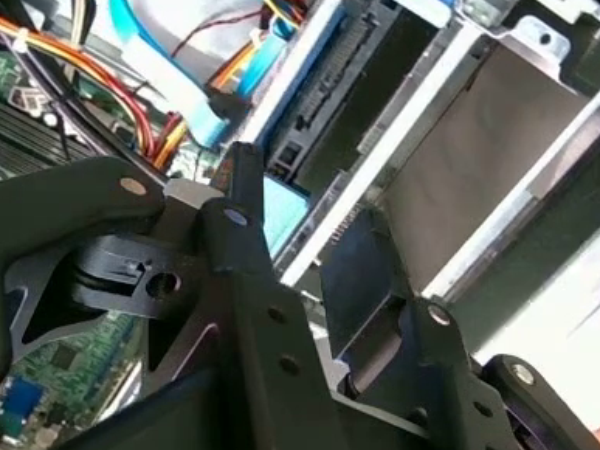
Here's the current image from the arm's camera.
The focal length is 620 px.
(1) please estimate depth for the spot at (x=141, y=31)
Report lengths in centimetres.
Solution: 16.0 centimetres
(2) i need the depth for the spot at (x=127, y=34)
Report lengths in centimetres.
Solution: 15.6 centimetres
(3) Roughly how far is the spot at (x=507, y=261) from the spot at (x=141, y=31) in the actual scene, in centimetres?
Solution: 12.9 centimetres
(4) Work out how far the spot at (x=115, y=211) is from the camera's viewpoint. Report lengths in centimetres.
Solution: 10.0 centimetres
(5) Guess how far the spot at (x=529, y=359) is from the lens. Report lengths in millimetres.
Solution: 435 millimetres
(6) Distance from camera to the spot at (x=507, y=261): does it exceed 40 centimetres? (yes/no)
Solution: no
